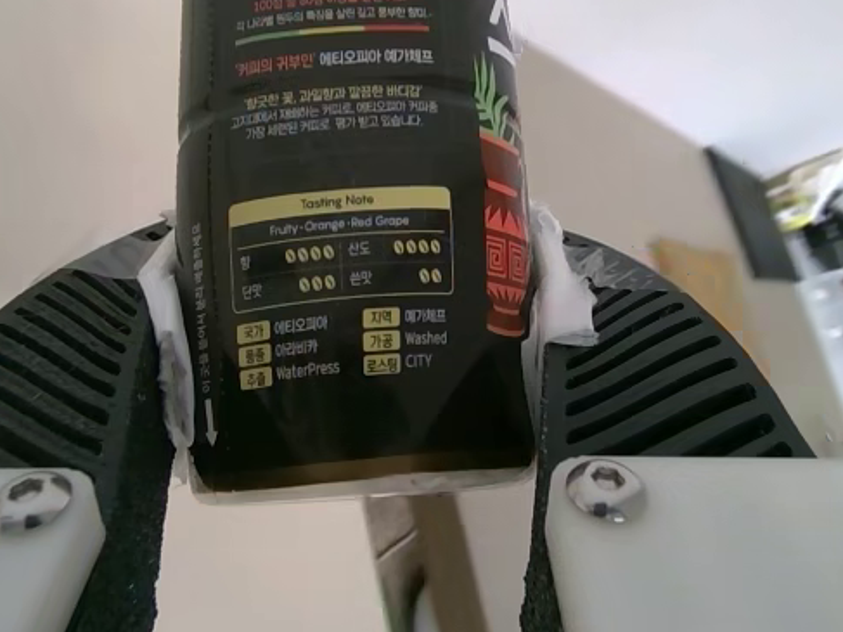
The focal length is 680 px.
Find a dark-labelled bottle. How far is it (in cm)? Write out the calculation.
Location: (343, 163)
Opposite edges: (178, 170), (522, 152)
Span in pixels = sqrt((522 - 178)^2 + (170 - 152)^2) = 344 px
Physical span: about 5.3 cm
Depth = focal length * physical span / span in pixels = 680 * 5.3 / 344 = 10.5 cm
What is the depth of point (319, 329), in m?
0.094
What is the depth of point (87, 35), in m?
0.260
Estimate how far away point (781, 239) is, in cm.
112.0
